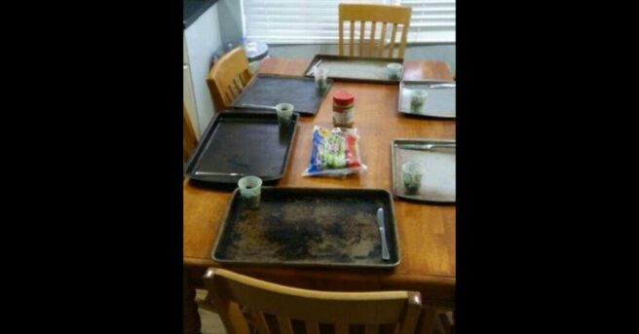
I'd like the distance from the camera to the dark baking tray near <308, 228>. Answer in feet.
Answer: I'd say 6.8 feet.
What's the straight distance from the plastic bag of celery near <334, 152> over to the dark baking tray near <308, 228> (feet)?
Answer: Estimated: 1.1 feet.
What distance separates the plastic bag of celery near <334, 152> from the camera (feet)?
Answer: About 7.7 feet from the camera.
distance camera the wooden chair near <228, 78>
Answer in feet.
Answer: Looks like 9.5 feet.
